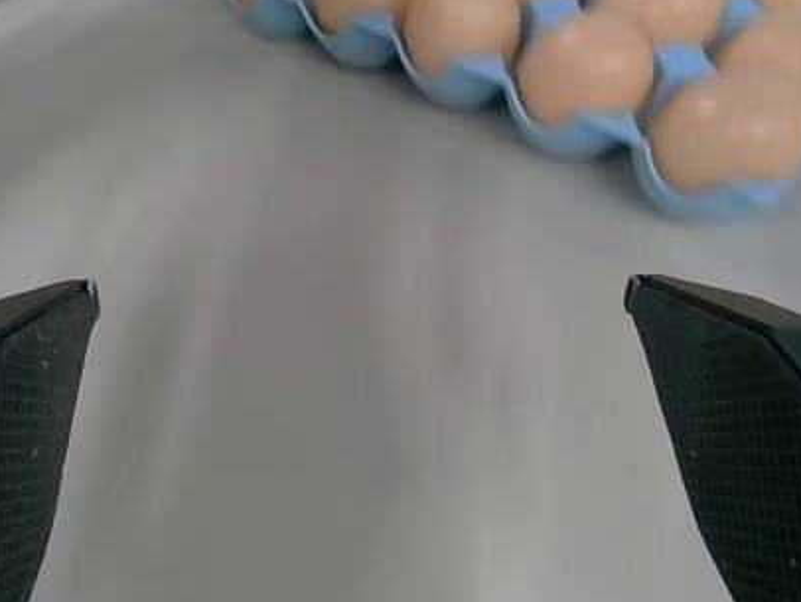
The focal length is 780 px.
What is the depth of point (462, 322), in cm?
22.0
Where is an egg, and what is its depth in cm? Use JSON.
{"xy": [462, 14], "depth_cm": 26.9}
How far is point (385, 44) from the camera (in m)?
0.296
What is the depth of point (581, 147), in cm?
25.5
